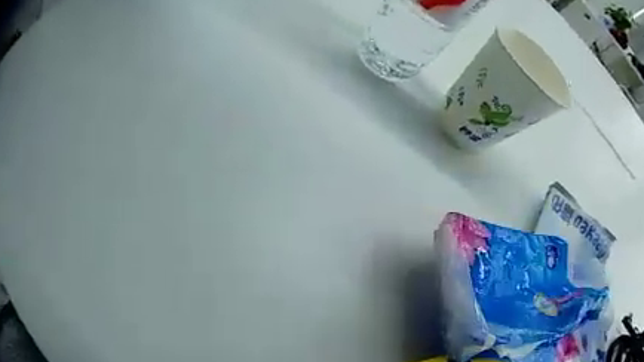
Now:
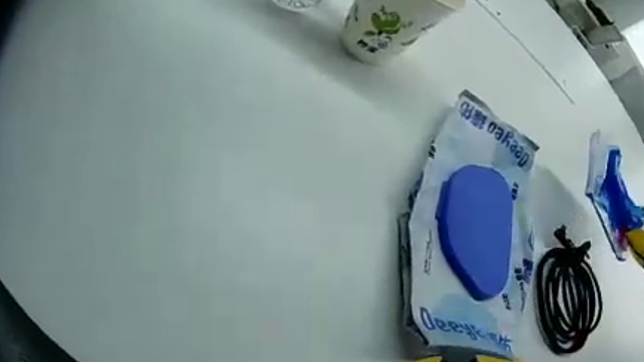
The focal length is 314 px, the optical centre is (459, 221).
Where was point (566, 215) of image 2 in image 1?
[630, 300]
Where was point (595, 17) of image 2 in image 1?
[640, 74]
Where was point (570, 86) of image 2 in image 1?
[630, 159]
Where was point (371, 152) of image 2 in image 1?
hidden
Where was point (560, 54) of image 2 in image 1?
[619, 124]
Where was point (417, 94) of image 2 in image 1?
[511, 184]
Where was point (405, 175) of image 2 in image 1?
hidden
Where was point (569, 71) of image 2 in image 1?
[627, 143]
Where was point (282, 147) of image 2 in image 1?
[389, 247]
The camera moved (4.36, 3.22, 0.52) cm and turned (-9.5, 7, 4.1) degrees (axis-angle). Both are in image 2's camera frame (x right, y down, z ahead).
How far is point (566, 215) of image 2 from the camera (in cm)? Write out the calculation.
Match in image 1: (630, 300)
Lens distortion: too large to triangulate
Depth by eye ≈ 37.6 cm
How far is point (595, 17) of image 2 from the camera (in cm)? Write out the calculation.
Match in image 1: (640, 74)
Lens distortion: too large to triangulate
Depth by eye ≈ 270.7 cm
